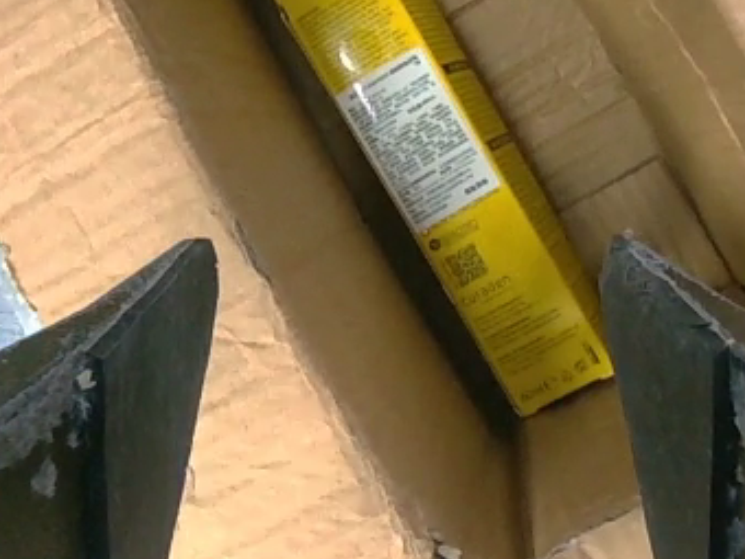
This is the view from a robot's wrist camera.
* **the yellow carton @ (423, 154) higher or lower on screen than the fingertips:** higher
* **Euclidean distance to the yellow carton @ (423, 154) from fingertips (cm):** 14
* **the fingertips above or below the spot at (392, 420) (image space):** above
